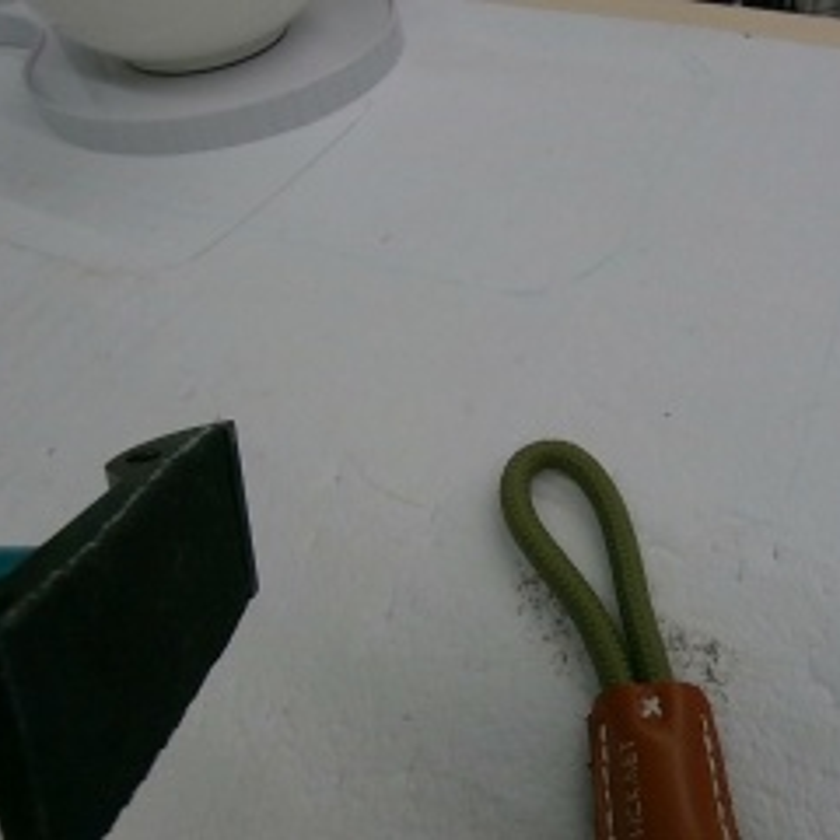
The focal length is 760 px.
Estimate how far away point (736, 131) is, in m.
0.290
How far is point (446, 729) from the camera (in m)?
0.153
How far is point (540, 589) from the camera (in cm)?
17.2
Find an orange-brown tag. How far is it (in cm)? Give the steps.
Position in the image: (656, 740)
Edges: (591, 767), (717, 758)
Span in the image = √((717 - 591)² + (767 - 758)²) = 126 px
Physical span ≈ 2.3 cm
Depth = focal length · physical span / span in the image = 760 · 2.3 / 126 = 13.9 cm
